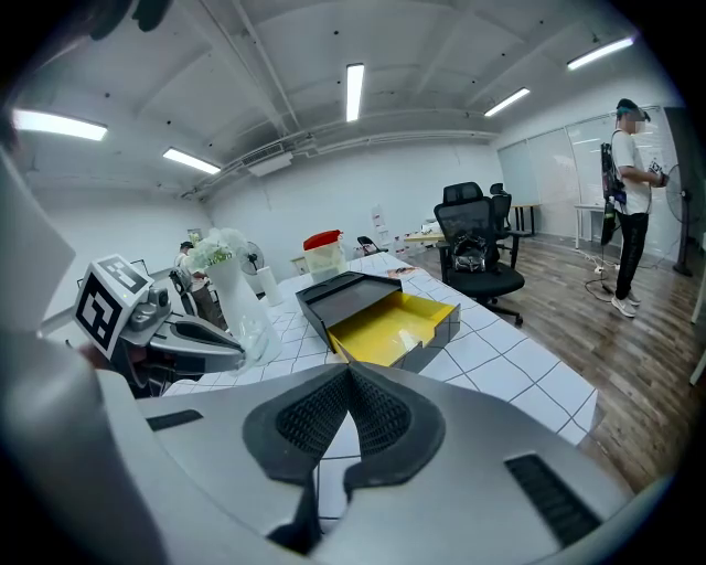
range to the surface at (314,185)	3.45 m
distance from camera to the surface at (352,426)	0.17 m
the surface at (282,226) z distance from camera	3.61 m
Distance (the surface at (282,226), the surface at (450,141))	4.87 m
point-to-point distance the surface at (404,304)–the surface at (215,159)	4.59 m
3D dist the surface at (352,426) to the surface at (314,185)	4.10 m
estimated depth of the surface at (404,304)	0.38 m
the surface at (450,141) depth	3.28 m
